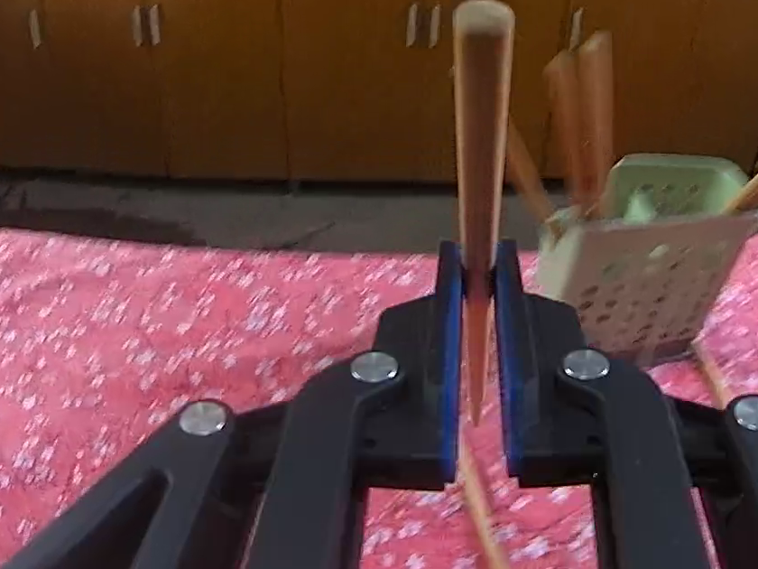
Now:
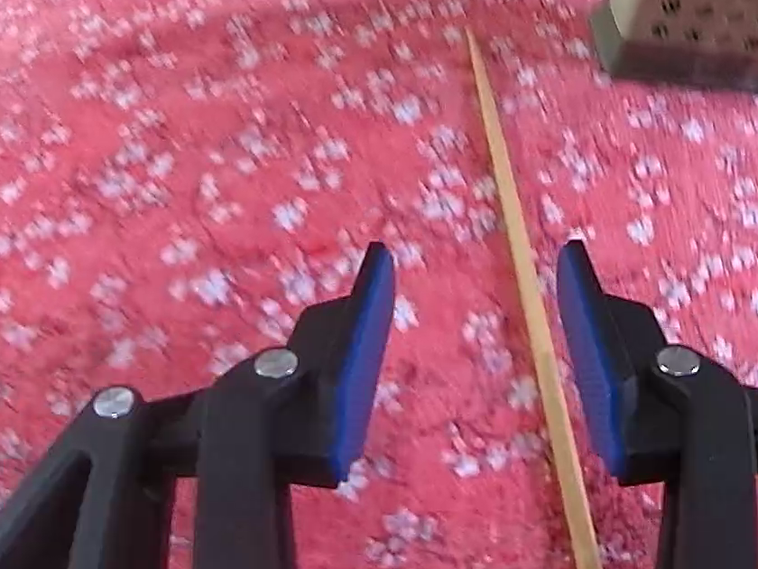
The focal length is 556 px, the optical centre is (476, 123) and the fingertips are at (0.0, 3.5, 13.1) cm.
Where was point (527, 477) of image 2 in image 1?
out of view
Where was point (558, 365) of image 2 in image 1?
out of view
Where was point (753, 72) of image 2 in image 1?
[645, 354]
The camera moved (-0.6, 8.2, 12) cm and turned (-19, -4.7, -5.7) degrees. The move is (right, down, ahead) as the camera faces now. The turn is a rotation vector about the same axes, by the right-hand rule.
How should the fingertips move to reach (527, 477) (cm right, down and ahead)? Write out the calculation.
In image 1: out of view, so can't triangulate
Depth: about 13.8 cm
Right of the camera: about 1.5 cm
Down from the camera: about 10.3 cm
From the fingertips = (right, down, depth) - fingertips = (1.5, 10.3, 13.8) - (0.0, 3.5, 13.1) = (1.5, 6.8, 0.7) cm
Between the fingers? no
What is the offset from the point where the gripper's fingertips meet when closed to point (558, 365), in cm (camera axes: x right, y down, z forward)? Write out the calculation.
In image 1: out of view, so can't triangulate
Depth: about 16.4 cm
Right of the camera: about 2.6 cm
Down from the camera: about 7.7 cm
From the fingertips = (right, down, depth) - fingertips = (2.6, 7.7, 16.4) - (0.0, 3.5, 13.1) = (2.6, 4.2, 3.3) cm
Between the fingers? no
